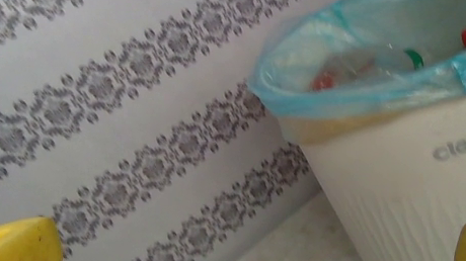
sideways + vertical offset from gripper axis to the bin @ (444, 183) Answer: right: 14.3 cm; down: 12.1 cm
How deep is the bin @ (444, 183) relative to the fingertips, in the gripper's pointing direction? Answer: 17.4 cm
